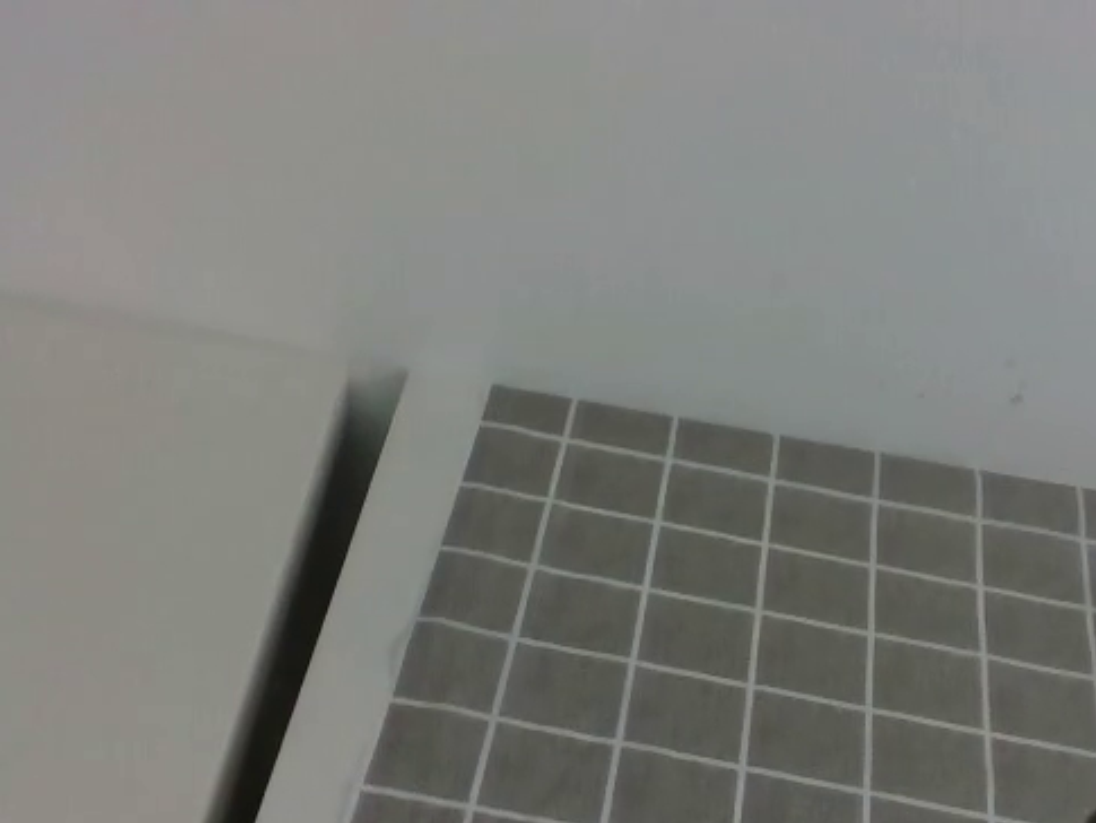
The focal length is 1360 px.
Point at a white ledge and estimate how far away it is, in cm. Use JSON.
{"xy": [369, 677], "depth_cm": 56.9}
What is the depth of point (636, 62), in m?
0.54
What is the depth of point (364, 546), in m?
0.62
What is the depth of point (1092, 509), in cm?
69.6
